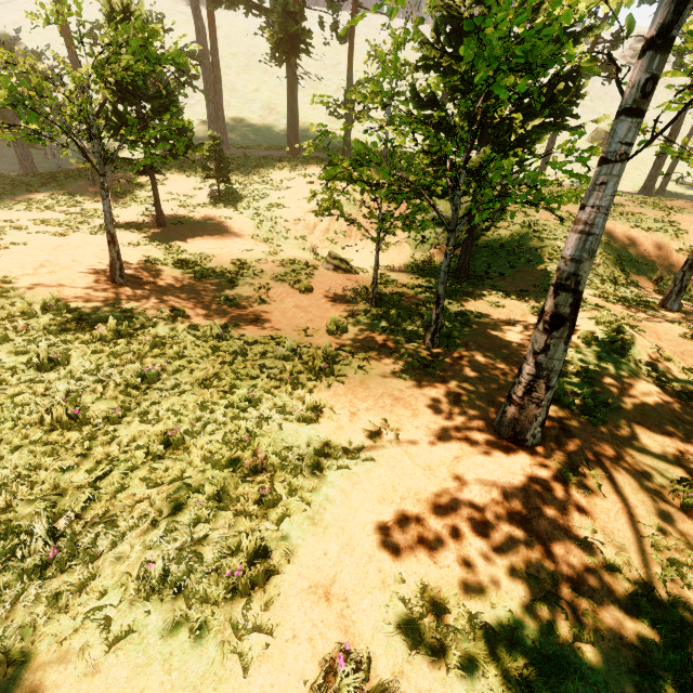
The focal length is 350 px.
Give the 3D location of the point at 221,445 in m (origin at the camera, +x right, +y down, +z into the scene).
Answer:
(-2.07, 1.64, 5.73)

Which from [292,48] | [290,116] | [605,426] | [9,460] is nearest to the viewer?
[9,460]

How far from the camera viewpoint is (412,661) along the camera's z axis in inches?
138

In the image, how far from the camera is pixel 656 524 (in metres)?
5.38

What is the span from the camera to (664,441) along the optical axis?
7207mm

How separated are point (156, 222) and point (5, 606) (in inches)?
698

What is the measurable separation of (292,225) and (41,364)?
1490 centimetres

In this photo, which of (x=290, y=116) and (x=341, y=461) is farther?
(x=290, y=116)

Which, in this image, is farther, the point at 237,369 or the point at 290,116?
the point at 290,116

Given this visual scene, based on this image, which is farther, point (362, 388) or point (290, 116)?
point (290, 116)

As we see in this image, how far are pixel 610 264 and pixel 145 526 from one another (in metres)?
21.1

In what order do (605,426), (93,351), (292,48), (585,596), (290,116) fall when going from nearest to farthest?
(585,596) < (605,426) < (93,351) < (292,48) < (290,116)

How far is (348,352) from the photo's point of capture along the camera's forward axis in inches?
366

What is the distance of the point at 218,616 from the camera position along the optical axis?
3.60 meters

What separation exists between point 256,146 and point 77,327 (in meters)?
30.1

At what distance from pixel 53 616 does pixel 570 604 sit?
5729 millimetres

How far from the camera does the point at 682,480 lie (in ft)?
20.3

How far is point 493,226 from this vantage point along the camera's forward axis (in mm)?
19500

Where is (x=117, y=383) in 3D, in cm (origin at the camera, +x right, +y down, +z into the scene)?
(-461, 75, 697)

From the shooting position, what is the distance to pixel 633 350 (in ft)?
32.7

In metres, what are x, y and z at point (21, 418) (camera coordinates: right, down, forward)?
(-5.42, 1.20, 5.77)

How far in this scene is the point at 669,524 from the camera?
5457 millimetres

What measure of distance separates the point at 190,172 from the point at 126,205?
6735 millimetres
